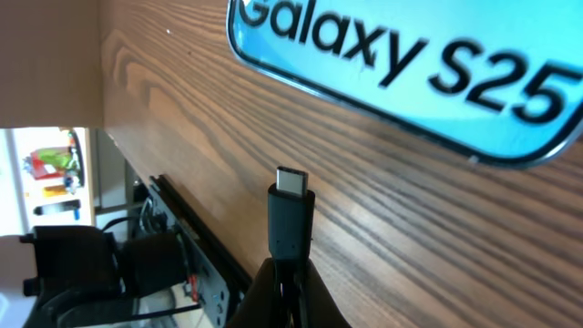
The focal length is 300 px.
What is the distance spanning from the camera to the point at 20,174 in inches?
66.02

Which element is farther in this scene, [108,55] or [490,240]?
[108,55]

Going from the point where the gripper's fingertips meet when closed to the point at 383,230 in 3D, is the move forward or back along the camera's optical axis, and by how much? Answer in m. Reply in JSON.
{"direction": "forward", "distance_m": 0.076}

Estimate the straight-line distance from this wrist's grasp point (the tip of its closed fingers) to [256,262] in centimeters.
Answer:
19.1

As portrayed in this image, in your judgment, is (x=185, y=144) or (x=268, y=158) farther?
(x=185, y=144)

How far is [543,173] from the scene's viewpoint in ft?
0.375

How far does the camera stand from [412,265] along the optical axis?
160 mm

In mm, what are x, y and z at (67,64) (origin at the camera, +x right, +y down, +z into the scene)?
(-467, -210, 618)

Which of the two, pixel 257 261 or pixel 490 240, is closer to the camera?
pixel 490 240

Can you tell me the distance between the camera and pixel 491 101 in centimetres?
4.6

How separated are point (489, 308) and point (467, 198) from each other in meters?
0.051

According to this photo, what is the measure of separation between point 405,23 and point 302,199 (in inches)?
1.87

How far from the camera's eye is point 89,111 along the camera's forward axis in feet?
2.205

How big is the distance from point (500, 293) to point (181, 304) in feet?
0.958

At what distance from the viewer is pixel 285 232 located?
3.25 inches

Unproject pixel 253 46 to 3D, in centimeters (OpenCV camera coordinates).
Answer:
(-0.8, -2.7, 6.7)

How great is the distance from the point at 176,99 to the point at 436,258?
0.332 meters

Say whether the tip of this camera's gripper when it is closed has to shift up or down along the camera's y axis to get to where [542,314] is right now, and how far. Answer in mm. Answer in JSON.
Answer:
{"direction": "down", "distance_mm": 27}

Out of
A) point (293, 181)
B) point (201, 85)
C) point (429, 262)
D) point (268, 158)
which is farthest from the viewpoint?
point (201, 85)

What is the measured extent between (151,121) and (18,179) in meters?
1.832

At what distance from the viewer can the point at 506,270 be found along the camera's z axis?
12.7 centimetres

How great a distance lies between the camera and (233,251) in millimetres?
304

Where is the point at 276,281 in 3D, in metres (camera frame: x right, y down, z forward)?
(-0.003, 0.030, 0.075)

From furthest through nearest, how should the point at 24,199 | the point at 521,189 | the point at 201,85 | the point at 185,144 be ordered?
the point at 24,199
the point at 185,144
the point at 201,85
the point at 521,189

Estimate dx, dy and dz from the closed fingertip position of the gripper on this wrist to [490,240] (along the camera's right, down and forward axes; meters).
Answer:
(0.090, -0.001, 0.036)

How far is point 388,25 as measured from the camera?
51 mm

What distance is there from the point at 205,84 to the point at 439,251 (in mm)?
260
